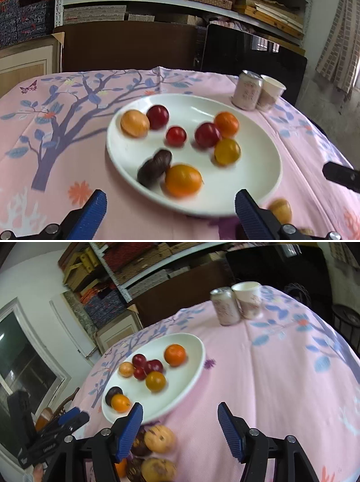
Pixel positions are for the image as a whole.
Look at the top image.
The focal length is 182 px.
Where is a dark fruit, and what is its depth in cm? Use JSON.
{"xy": [155, 168], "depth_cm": 18.3}
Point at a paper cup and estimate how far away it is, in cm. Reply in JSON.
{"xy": [272, 93], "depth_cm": 39.3}
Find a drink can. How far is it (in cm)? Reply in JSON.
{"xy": [247, 94], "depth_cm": 39.9}
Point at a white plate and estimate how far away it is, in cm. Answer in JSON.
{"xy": [258, 162], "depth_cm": 25.6}
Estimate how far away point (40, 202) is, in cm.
16.5
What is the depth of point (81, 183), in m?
0.198
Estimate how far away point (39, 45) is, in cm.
73.9
